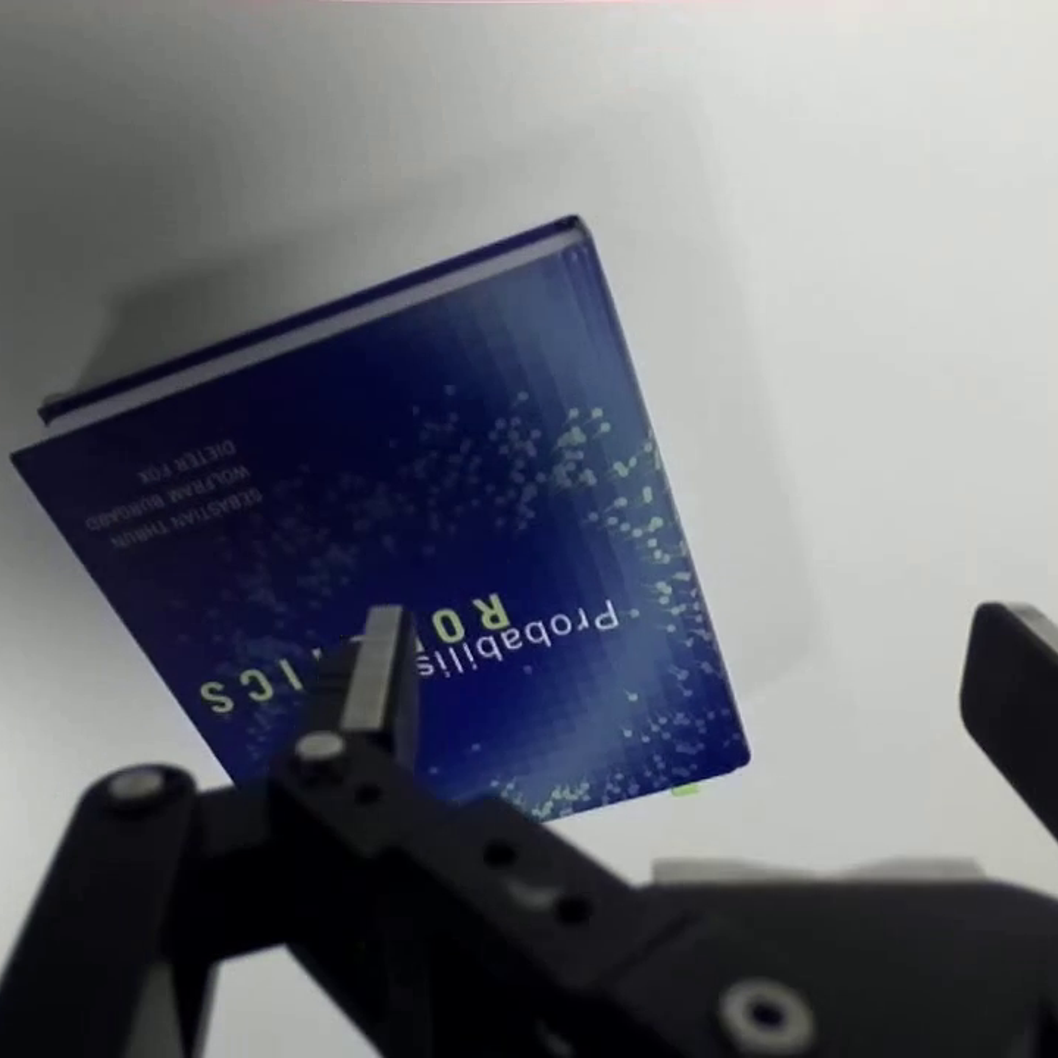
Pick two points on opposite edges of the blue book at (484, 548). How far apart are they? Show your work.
True size ≈ 20.6 cm
Edge pixels: (149, 660), (668, 488)
Apparent size = √((668 − 149)² + (660 − 488)²) = 547 px
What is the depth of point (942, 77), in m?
0.319
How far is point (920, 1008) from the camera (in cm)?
7.4
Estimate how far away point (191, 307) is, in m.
0.353
